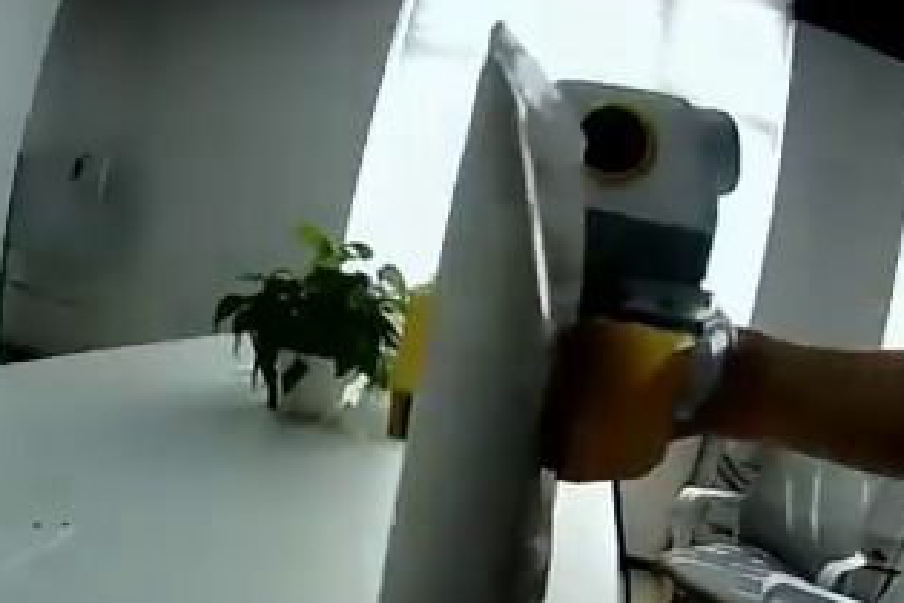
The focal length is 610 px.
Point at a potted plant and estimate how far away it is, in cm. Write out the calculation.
Position in the image: (322, 328)
Edges: (273, 271), (376, 387)
Span in the image = sqrt((376 - 273)**2 + (387 - 271)**2) = 155 px
Physical span ~ 29.2 cm
Distance from the camera = focal length * physical span / span in the image = 610 * 29.2 / 155 = 114.9 cm
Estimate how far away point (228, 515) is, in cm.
68.5
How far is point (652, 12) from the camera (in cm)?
220.1
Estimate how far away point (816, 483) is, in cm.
174.6
